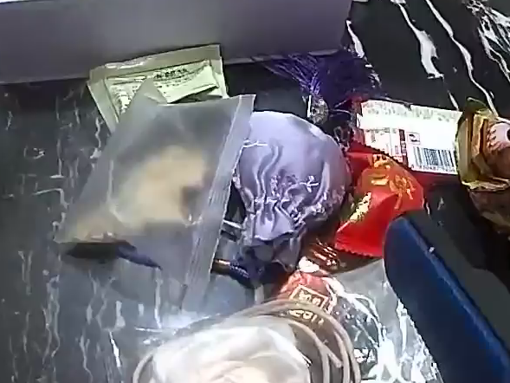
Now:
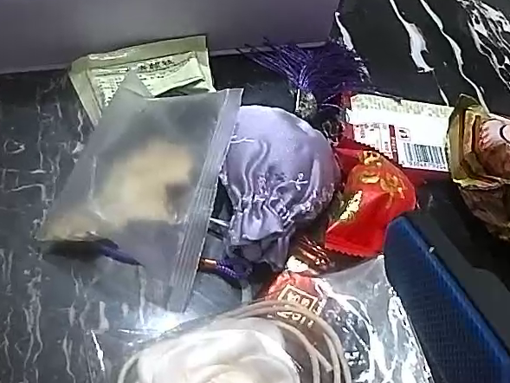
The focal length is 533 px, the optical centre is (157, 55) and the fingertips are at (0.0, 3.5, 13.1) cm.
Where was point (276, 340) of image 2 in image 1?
[287, 337]
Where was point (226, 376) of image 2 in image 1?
[238, 372]
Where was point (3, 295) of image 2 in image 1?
[22, 295]
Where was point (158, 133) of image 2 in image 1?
[174, 138]
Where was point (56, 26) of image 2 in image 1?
[74, 36]
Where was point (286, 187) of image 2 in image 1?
[297, 189]
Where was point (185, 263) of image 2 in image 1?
[200, 263]
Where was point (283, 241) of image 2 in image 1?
[294, 241]
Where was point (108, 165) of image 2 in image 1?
[125, 168]
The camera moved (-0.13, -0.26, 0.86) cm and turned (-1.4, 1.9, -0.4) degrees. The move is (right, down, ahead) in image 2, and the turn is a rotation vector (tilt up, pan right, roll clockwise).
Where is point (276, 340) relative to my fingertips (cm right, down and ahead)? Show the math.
In image 1: (287, 337)
Lens distortion: significant, but it mostly cancels in the depth
With the camera's turn undone = (287, 337) rotated by (1.4, -1.9, 0.4) degrees = (265, 319)
Shift in y = 319 − 340 = -21 px
Pixels from centre = 319 − 55 = 264 px
Depth = (focal length × move down − pixels from centre × move ahead) / shift = (533 × (-0.26) − 264 × 0.86) / (-21) = (-138.58 − 227.04) / (-21) = -365.62 / (-21) = 17.4 cm
Right of the camera ≈ 4.4 cm
Down from the camera ≈ 10.6 cm
Offset = (right, down, depth) − fingertips = (4.4, 10.6, 17.4) − (0.0, 3.5, 13.1) = (4.4, 7.1, 4.3) cm
Between the fingers? no
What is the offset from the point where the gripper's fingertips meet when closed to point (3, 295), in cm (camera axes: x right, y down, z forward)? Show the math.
In image 1: (22, 295)
Lens distortion: too large to triangulate
Depth ≈ 20.5 cm
Right of the camera ≈ -6.6 cm
Down from the camera ≈ 10.3 cm
Offset = (right, down, depth) − fingertips = (-6.6, 10.3, 20.5) − (0.0, 3.5, 13.1) = (-6.6, 6.8, 7.4) cm
Between the fingers? no
